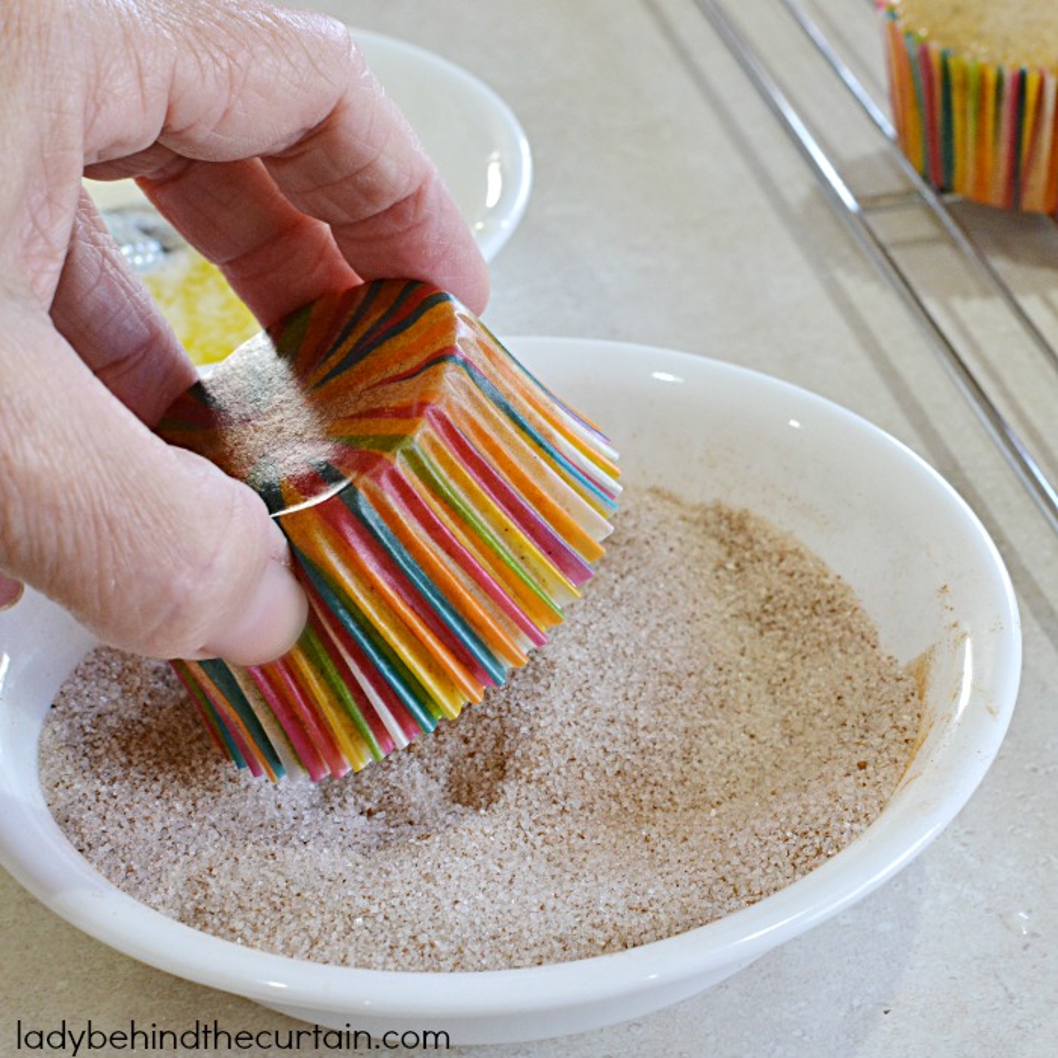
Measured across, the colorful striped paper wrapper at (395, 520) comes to 5.9 cm.
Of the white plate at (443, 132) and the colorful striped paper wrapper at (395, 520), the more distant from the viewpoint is the white plate.
